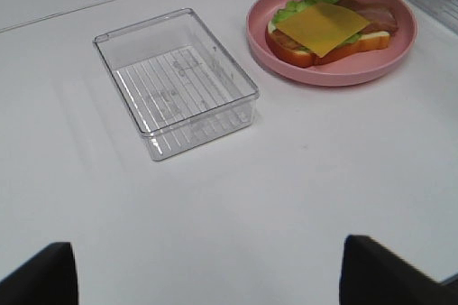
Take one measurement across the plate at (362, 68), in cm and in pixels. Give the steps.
Physical size ≈ 20.6 cm
Edges: (247, 32), (416, 32)
Size in the image = 416 - 247 = 169 px
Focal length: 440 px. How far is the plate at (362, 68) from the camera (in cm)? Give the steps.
Depth = focal length × physical size / size in the image = 440 × 20.6 / 169 = 53.6 cm
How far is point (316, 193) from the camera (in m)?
0.433
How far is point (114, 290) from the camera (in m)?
0.382
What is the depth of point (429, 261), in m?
0.380
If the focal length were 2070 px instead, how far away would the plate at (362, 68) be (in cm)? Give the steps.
Depth = focal length × physical size / size in the image = 2070 × 20.6 / 169 = 252.3 cm
